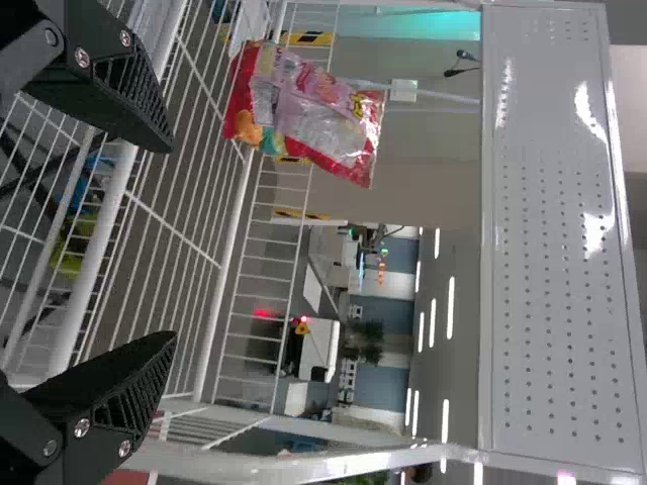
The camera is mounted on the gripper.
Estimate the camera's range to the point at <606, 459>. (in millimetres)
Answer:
Approximately 439 mm
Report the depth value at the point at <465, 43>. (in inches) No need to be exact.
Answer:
Approximately 74 in
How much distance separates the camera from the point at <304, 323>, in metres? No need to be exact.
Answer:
Approximately 4.74 m
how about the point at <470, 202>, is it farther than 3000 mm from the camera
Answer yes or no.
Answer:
No
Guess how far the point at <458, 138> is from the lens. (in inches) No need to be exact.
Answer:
Approximately 67 in
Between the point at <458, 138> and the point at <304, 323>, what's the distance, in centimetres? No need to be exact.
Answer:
Approximately 345 cm
